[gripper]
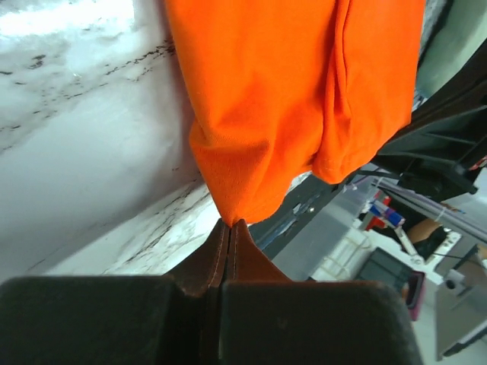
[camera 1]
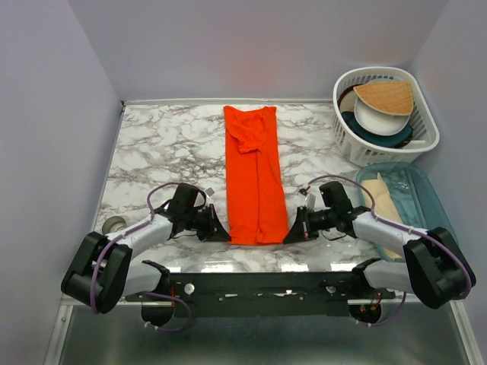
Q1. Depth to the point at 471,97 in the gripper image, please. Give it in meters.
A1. About 0.224 m.

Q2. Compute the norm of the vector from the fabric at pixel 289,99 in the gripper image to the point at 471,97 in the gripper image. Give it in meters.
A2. About 0.158 m.

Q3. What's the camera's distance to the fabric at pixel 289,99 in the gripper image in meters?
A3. About 0.169 m.

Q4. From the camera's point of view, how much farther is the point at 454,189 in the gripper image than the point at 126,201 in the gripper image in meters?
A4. About 0.271 m.

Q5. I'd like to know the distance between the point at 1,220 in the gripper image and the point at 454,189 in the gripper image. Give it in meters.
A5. About 0.478 m.

